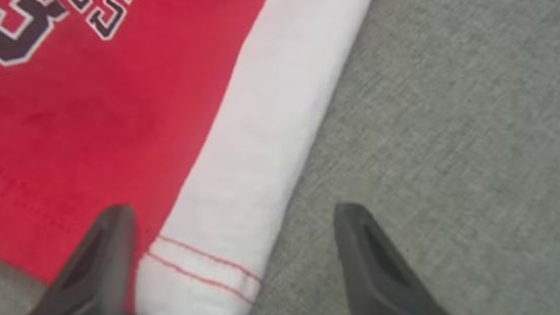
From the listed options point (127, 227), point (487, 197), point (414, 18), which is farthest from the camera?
point (414, 18)

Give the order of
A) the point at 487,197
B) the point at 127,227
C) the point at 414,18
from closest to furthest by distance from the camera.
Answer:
1. the point at 127,227
2. the point at 487,197
3. the point at 414,18

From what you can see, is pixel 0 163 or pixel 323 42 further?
pixel 323 42

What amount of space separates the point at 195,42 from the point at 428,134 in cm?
6.8

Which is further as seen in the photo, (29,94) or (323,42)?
(323,42)

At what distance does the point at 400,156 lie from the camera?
13.2 cm

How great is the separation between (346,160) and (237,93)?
0.033 meters

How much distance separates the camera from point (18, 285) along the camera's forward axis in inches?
4.07

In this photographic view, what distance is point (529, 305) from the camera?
0.114 metres

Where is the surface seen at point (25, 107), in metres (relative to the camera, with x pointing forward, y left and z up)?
(0.115, 0.060, 0.012)

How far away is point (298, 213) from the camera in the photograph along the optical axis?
11.9 cm

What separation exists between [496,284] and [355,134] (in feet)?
0.161

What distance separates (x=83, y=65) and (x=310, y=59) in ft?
0.192

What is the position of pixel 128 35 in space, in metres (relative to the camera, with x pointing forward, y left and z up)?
(0.139, 0.042, 0.034)

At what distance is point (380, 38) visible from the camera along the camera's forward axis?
0.154 meters

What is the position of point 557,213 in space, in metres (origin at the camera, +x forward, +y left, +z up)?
(0.128, -0.069, -0.014)

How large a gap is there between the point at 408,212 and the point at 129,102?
0.243 feet

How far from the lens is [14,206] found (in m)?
0.108

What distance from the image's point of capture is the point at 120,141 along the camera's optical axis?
0.121 metres

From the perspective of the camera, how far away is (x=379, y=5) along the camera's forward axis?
16.1 centimetres

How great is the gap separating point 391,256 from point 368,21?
0.090 meters

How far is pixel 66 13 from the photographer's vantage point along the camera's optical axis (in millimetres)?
128
